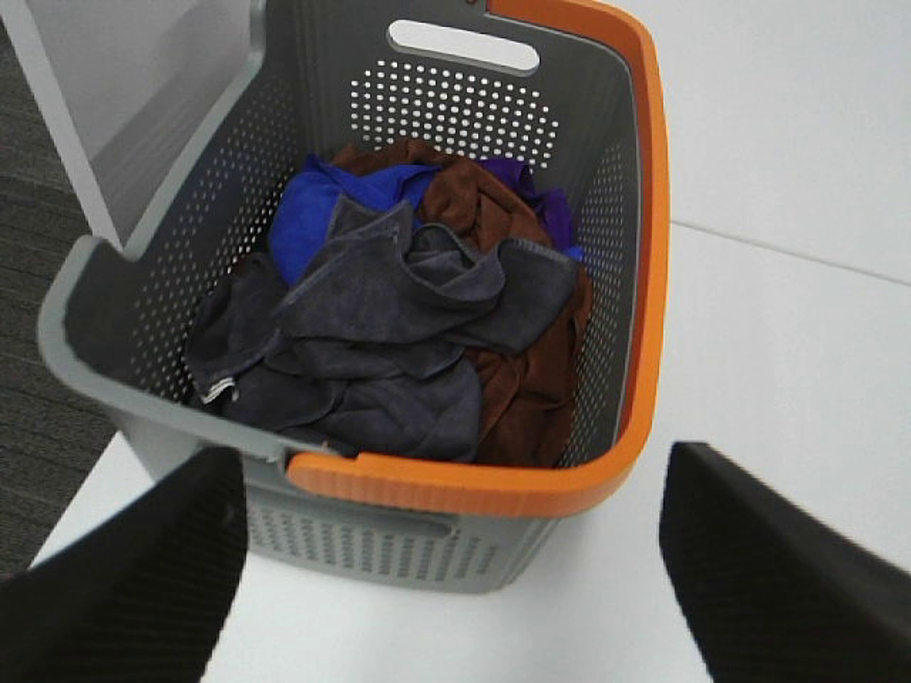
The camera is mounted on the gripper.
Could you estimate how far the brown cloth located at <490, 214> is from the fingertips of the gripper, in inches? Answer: 16.8
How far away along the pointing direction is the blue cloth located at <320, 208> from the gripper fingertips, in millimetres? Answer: 400
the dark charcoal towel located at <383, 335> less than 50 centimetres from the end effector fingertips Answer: yes
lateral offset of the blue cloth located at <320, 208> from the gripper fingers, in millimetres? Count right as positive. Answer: -89
